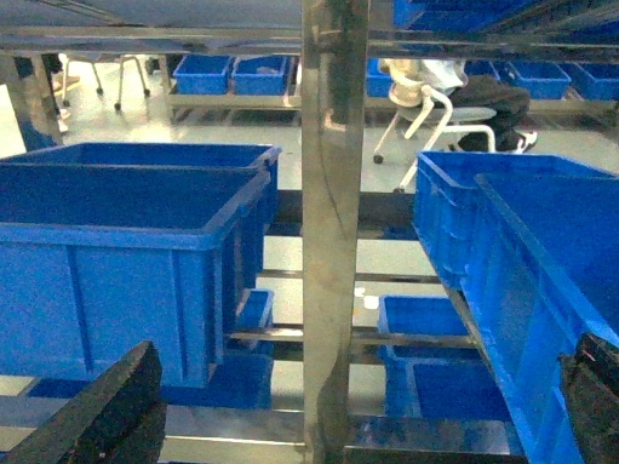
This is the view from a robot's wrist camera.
Query: What's the range from the camera to the steel post at <331, 251> (cm)? Number only.
Result: 34.1
Query: Pixel <80, 462> is it farther from camera than pixel <32, 268>? Yes or no?
Result: No.
Query: Checking: how far is pixel <70, 328> from my camera right now (cm)? Number only.
Result: 48.7
Query: What's the camera's distance to pixel <7, 372> (cm)? Number only.
Result: 51.3
Query: Which sits closer to the camera, pixel <347, 428> or pixel <348, 259>, in this frame?
Result: pixel <348, 259>
